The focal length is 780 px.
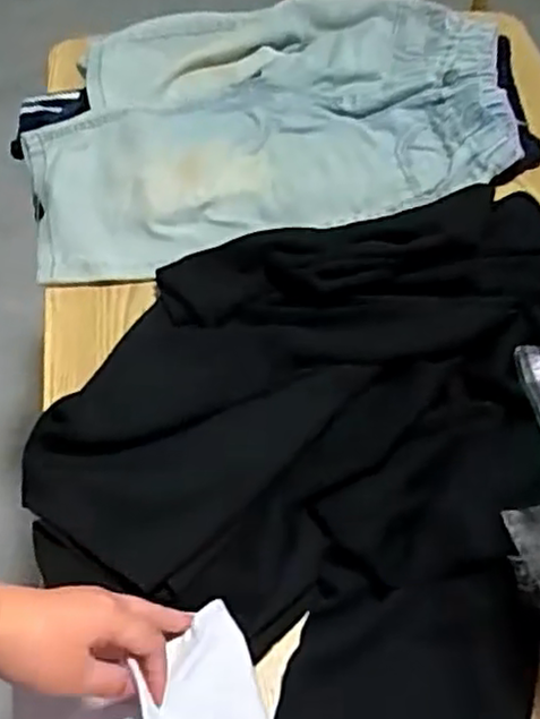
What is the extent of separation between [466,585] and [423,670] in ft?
0.22

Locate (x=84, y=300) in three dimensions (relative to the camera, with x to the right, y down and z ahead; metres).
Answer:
(-0.177, -0.056, 0.742)

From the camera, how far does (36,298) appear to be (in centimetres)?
171.5

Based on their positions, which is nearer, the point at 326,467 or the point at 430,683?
the point at 430,683

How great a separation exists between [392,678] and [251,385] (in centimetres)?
25.6

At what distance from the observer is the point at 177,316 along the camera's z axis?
70.0cm

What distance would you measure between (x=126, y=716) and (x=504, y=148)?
2.195 feet

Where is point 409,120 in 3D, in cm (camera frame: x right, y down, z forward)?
(15.2, -26.0, 87.2)

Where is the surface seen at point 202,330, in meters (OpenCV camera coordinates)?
(-0.060, -0.026, 0.687)

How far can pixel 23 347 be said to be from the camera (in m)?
1.63

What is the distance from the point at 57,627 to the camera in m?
0.44

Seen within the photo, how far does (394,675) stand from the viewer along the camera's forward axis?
0.51m

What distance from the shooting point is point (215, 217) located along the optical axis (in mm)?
782

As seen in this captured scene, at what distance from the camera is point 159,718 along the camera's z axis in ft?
1.56

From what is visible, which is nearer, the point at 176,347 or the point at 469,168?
the point at 176,347

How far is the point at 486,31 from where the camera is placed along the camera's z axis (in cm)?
93.9

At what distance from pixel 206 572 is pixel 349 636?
0.361 feet

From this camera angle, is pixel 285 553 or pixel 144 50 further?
pixel 144 50

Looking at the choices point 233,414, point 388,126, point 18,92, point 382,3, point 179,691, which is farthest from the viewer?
point 18,92

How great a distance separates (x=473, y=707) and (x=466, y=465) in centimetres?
17.8

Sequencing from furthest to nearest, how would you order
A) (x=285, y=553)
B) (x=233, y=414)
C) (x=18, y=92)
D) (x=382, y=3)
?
(x=18, y=92) > (x=382, y=3) > (x=233, y=414) > (x=285, y=553)

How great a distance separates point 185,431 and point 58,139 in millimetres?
400

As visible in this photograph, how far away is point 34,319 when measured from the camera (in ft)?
5.50
